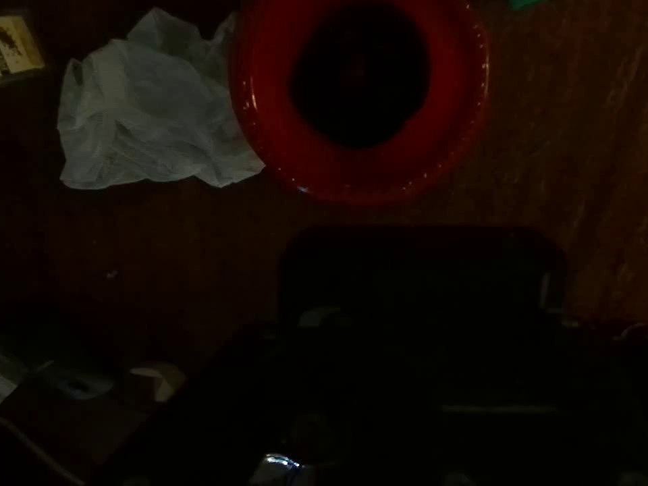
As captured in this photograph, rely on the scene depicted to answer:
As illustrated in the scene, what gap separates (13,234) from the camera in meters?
0.406

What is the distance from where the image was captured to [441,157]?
0.306 m

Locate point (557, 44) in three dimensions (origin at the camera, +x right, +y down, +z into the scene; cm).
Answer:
(14.7, -12.6, 31.0)

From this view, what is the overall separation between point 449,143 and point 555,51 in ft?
0.304

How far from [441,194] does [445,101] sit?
80mm

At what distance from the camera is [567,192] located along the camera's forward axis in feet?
1.166

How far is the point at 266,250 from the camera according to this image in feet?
1.304

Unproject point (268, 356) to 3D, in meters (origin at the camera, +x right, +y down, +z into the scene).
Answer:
(-0.012, 0.025, 0.110)

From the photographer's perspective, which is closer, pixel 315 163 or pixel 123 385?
pixel 315 163

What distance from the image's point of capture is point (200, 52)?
1.055 feet

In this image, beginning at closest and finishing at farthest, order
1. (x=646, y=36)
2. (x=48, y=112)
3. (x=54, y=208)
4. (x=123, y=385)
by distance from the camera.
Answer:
(x=646, y=36) → (x=48, y=112) → (x=54, y=208) → (x=123, y=385)

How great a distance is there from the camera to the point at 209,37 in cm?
32.5

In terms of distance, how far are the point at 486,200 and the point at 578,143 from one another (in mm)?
71

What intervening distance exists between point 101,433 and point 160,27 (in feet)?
1.310

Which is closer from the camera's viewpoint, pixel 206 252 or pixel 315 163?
pixel 315 163

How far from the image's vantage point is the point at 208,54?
0.322 metres

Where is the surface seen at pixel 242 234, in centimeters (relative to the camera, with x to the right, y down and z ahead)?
(-6.4, -0.7, 39.2)

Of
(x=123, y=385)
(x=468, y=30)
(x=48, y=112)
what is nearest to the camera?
(x=468, y=30)

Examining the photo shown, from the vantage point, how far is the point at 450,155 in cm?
30.2

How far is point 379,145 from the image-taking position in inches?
13.03

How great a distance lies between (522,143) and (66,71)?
0.314 metres

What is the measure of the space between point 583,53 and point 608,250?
0.493 ft
